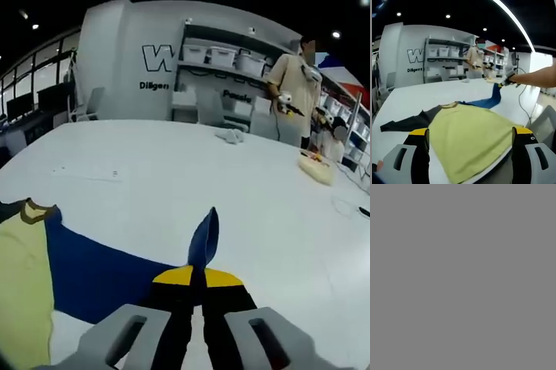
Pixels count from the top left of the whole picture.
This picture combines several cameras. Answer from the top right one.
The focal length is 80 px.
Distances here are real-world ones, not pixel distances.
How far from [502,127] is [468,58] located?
1669mm

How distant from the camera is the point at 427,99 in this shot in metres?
0.571

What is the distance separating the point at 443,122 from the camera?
340 millimetres

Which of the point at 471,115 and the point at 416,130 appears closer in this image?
the point at 416,130

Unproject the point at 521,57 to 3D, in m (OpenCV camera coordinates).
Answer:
(3.836, -2.371, 4.116)

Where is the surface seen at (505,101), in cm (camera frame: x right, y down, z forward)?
(32.3, 7.8, 58.1)

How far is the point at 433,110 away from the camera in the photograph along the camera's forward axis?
1.424 ft

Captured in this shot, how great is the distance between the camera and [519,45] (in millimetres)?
3690

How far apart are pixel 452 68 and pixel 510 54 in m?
4.321

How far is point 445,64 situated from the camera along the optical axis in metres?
2.833

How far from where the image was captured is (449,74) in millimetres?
2536

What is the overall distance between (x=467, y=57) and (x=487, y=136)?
172.5 centimetres

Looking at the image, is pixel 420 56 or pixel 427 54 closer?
pixel 427 54

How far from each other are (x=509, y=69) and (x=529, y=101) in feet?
1.313

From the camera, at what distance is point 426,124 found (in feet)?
1.045

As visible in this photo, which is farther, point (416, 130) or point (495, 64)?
point (495, 64)

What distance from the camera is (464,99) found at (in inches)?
23.83
